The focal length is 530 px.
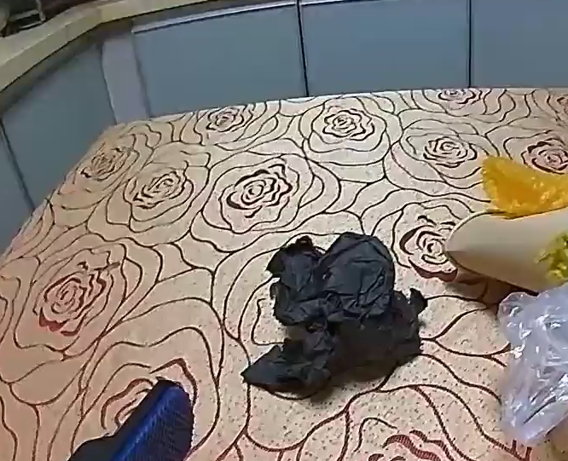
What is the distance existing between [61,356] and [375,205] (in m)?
0.248

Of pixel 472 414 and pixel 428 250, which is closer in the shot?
pixel 472 414

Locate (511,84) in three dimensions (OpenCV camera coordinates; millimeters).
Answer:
(505, -339, 1085)

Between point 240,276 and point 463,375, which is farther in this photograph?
point 240,276

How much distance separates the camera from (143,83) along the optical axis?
1111 millimetres

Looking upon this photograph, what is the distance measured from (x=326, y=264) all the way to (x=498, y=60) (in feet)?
3.298

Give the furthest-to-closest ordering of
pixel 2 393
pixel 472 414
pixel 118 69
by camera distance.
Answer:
pixel 118 69 > pixel 2 393 > pixel 472 414

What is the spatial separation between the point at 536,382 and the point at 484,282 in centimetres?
14.8

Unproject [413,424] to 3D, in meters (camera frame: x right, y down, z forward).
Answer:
(0.058, 0.091, 0.228)

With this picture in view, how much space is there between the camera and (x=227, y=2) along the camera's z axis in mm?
1018

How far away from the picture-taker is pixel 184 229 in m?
0.407

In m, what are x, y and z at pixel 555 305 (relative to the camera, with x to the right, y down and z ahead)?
(0.097, 0.027, 0.171)

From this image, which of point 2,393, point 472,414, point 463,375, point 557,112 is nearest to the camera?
point 472,414

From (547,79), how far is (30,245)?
1104mm

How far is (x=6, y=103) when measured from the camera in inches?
27.49

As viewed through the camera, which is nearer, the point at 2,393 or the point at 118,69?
the point at 2,393

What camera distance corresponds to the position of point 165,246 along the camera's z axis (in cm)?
39.2

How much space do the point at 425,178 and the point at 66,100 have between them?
748 millimetres

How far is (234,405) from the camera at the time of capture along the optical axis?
258 mm

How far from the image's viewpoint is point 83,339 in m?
0.318

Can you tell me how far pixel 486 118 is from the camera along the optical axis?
50.2 cm

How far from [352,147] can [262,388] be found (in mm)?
273

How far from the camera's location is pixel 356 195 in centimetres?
40.7
